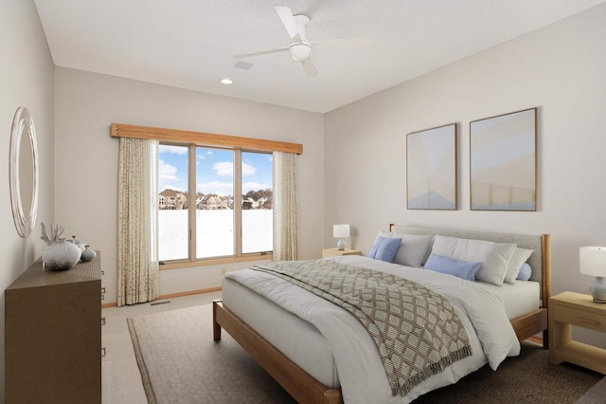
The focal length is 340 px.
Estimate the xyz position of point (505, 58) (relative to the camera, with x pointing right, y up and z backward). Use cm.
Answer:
(211, 150, -352)

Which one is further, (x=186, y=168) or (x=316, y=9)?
(x=186, y=168)

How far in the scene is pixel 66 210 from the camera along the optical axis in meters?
4.20

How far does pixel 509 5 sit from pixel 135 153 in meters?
4.48

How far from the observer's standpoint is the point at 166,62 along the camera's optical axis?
3.99 m

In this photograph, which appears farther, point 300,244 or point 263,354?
point 300,244

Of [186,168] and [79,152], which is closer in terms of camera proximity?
[79,152]

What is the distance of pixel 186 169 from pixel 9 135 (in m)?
3.09

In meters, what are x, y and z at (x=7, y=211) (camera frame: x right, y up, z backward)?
(-1.77, -0.05, -2.01)

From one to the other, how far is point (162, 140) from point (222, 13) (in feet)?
7.79

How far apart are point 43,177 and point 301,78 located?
3.15 meters

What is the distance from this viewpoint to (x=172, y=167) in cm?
502

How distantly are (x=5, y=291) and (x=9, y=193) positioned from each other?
64 cm

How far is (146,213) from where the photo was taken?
4.61 m

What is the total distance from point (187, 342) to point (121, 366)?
1.94ft

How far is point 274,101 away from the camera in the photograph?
5.59 metres

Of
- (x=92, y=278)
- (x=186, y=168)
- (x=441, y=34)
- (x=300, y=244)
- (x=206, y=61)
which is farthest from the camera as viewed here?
(x=300, y=244)

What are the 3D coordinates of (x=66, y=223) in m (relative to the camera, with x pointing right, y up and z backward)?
(-2.94, -0.27, -4.19)

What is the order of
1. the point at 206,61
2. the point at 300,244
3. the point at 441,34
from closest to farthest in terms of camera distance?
the point at 441,34, the point at 206,61, the point at 300,244

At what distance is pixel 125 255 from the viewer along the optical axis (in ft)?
14.7

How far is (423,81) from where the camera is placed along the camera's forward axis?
436cm

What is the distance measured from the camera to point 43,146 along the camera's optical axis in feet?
10.9

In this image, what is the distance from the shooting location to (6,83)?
1.97m
